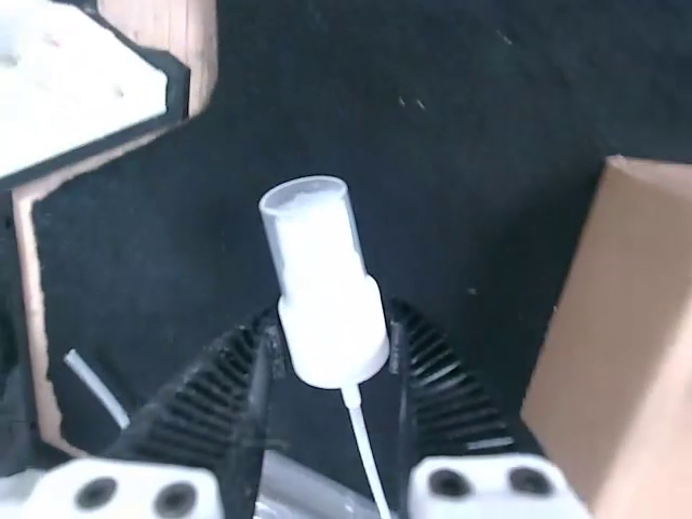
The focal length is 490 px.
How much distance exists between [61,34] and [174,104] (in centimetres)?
3.0

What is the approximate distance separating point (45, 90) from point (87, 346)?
8.7 centimetres

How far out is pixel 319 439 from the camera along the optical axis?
18.3 cm

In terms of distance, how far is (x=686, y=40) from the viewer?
0.436 feet

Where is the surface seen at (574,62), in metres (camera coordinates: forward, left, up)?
(0.135, -0.064, 0.053)

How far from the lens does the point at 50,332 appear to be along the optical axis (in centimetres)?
16.5

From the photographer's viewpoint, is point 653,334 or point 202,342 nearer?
point 653,334

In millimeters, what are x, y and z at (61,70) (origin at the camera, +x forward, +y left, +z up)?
(121, 69, 45)

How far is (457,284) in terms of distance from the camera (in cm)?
16.0

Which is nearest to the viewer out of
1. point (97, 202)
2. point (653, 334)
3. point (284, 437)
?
point (653, 334)

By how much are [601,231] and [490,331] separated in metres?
0.048

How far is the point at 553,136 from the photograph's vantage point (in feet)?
0.468

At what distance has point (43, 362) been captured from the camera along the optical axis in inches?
6.85

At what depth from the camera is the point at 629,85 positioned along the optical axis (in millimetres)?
137

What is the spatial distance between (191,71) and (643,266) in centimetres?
12.8

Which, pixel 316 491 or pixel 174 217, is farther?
pixel 316 491

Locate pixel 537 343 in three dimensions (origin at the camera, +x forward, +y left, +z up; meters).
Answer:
(0.170, -0.069, -0.031)

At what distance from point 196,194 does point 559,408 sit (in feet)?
0.430

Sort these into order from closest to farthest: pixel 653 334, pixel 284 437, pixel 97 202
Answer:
pixel 653 334
pixel 97 202
pixel 284 437

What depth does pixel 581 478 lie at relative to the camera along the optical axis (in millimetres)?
140

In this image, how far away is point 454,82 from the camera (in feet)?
0.446

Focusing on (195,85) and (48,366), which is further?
(48,366)

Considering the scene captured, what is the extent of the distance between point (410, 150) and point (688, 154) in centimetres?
8.3
